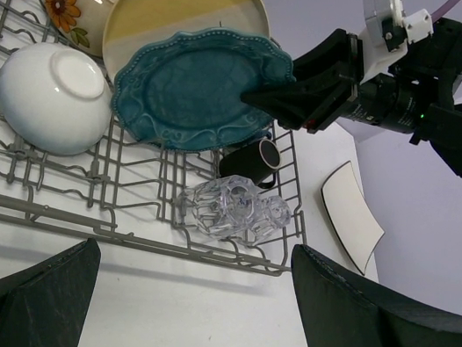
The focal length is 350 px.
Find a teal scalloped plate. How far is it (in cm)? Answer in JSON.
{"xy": [176, 101], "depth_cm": 39.9}
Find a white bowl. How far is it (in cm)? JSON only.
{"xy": [54, 94], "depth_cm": 32.4}
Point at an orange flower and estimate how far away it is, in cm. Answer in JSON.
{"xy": [61, 9], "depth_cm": 39.4}
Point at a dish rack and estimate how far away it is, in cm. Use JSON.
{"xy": [110, 193], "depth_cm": 41.4}
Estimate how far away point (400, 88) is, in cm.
37.1
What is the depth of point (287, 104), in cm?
39.1
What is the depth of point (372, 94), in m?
0.367
